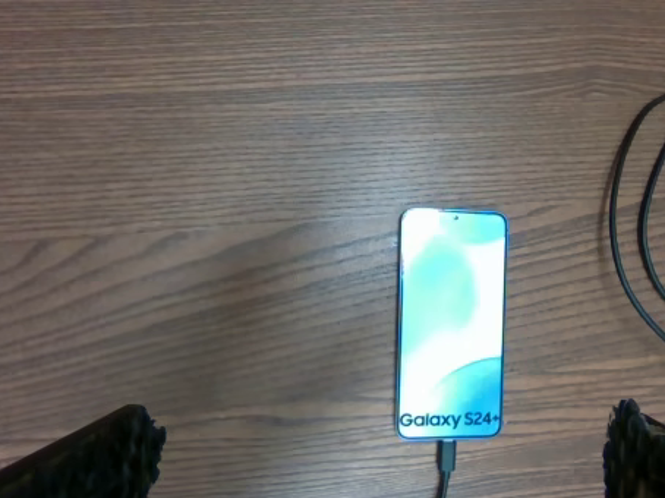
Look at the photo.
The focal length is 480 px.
How long is the phone, as best you can tell? [meters]
Answer:
0.157 m, roughly.
Is the phone small enough across to fit a 0.04 m opening? (Y/N)
Answer:
N
